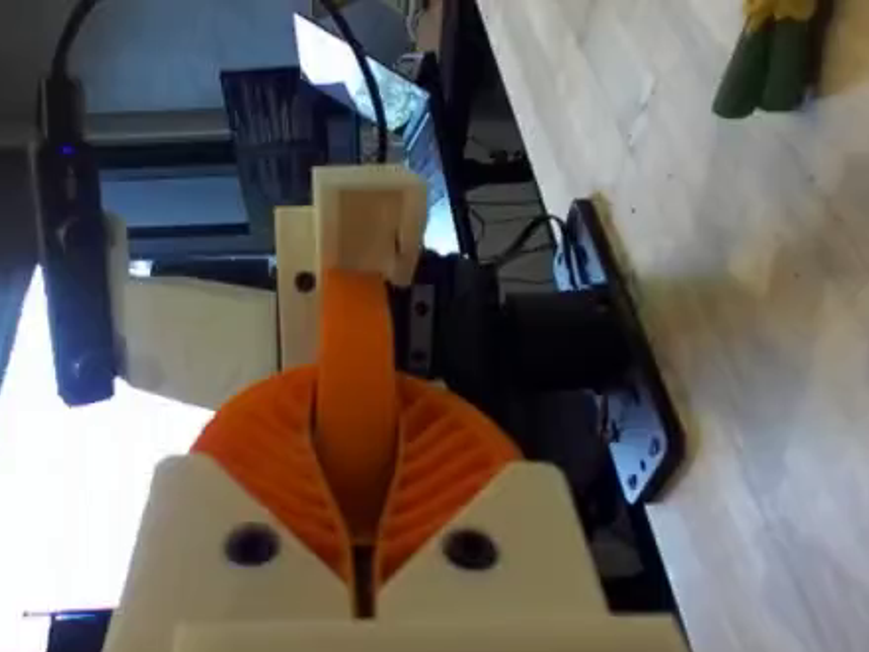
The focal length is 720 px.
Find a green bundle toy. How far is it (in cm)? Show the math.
Location: (777, 60)
Edge pixels: (735, 50), (820, 68)
Span in the image = sqrt((820 - 735)^2 + (68 - 50)^2) = 87 px
Physical span ≈ 3.2 cm
Depth = focal length * physical span / span in the image = 720 * 3.2 / 87 = 26.5 cm
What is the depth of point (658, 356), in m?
0.403
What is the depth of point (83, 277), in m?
0.342
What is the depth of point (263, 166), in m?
2.414
